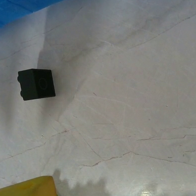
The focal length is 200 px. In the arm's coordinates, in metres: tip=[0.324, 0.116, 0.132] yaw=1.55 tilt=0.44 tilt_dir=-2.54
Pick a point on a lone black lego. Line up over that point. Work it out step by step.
Lone black lego: pixel (37, 84)
Where the gripper would land: (157, 133)
Gap right in the image ≈ -0.122 m
Gap up in the image ≈ 0.052 m
Image right, in the arm's axes = (cos(yaw), sin(yaw)) = (cos(1.55), sin(1.55)) = (0.021, 1.000)
Image up, in the arm's axes = (-sin(yaw), cos(yaw)) = (-1.000, 0.021)
Move = gap right × image right + gap up × image up = -0.122 × (0.021, 1.000) + 0.052 × (-1.000, 0.021) = (-0.055, -0.121) m
Target = tip + move = (0.324, 0.116) + (-0.055, -0.121) = (0.269, -0.005) m
Distance to move = √((-0.055)² + (-0.121)²) = 0.133 m
Lined up to begin with (within 0.02 m)? 0.133 ≥ 0.02, so no
